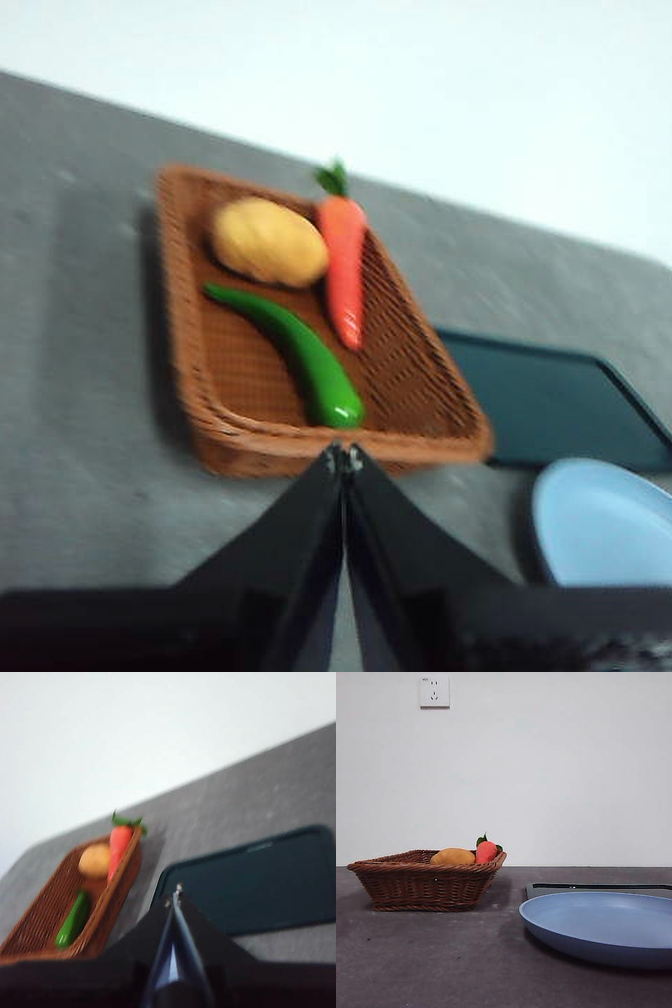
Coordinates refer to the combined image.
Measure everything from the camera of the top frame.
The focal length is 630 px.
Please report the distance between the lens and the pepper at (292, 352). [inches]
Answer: 16.8in from the camera.
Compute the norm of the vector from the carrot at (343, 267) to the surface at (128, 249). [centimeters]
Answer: approx 16.8cm
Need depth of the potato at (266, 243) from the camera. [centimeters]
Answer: About 47.9cm.
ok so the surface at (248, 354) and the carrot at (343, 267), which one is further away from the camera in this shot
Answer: The carrot at (343, 267), by depth.
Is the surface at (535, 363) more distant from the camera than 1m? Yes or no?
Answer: No.
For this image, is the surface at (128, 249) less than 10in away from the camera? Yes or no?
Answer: No.
